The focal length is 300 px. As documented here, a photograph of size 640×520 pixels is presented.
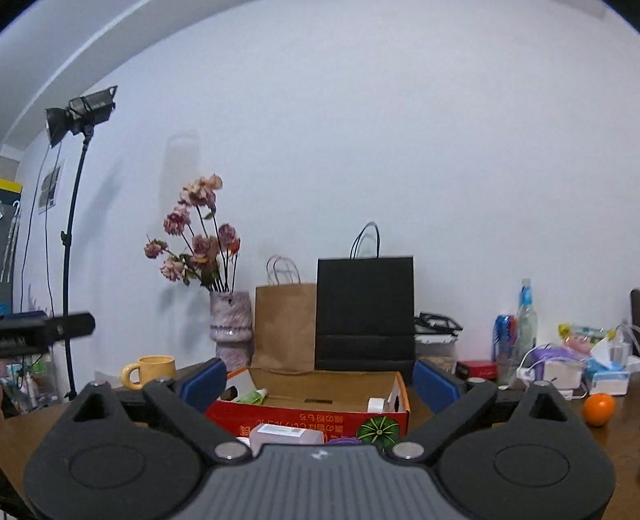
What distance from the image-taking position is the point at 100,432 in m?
0.047

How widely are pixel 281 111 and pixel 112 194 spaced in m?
0.929

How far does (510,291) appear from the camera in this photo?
743mm

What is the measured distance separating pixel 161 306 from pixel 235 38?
4.238 feet

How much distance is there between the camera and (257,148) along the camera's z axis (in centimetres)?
101.5

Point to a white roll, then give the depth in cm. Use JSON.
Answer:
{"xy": [376, 404], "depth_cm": 45.9}

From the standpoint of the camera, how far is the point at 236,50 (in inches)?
44.60

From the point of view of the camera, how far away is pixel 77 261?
1258 millimetres

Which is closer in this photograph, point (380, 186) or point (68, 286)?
point (380, 186)

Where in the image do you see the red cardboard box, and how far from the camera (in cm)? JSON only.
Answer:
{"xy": [308, 416], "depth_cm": 36.4}

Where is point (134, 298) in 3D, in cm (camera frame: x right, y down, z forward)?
(-78.2, 14.4, 109.6)

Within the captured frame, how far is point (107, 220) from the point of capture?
120.8 centimetres

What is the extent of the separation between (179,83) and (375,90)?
97.0 centimetres

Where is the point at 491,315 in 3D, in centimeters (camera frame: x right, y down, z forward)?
(48.8, 14.7, 75.3)

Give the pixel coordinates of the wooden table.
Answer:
(629,440)

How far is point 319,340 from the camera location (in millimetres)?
763

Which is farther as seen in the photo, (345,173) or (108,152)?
(108,152)

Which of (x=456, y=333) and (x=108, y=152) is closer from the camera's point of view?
(x=456, y=333)

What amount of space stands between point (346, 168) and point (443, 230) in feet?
1.147

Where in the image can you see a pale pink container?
(286, 437)

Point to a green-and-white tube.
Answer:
(252, 397)

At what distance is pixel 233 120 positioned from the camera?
3.498ft
